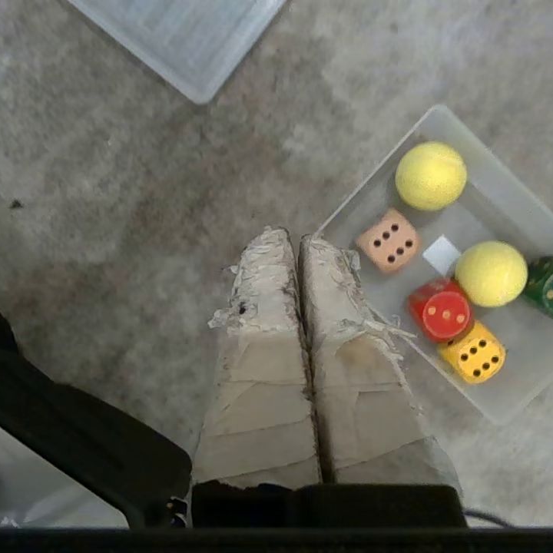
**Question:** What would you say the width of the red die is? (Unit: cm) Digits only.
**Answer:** 5.2

